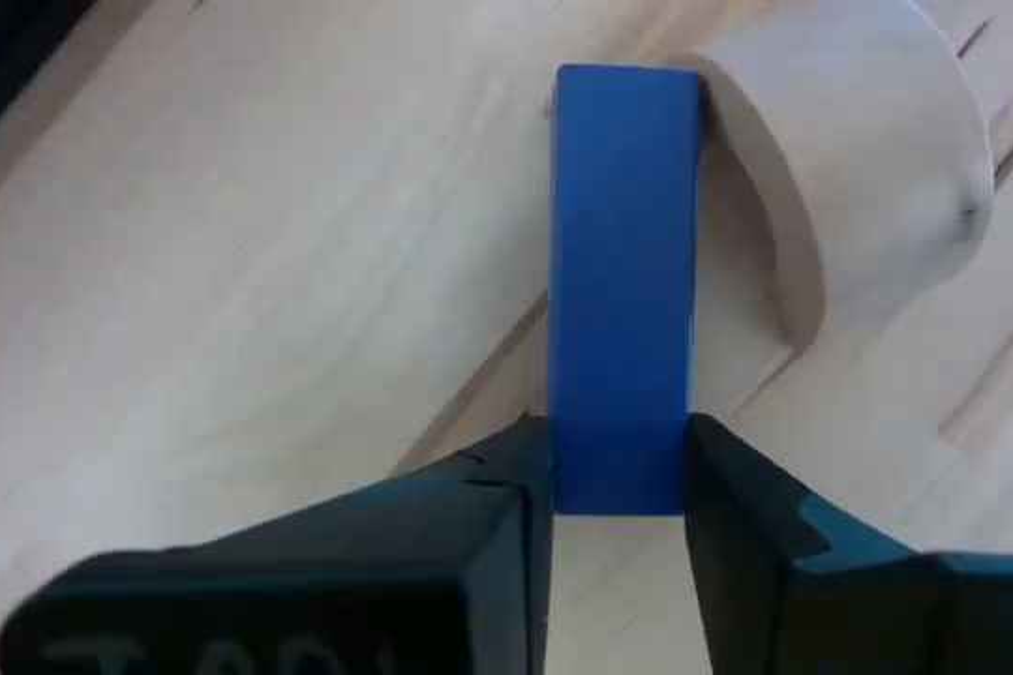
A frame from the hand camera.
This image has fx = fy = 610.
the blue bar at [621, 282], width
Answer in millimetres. 22
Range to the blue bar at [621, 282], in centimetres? 9.7
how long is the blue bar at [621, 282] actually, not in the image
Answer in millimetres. 71
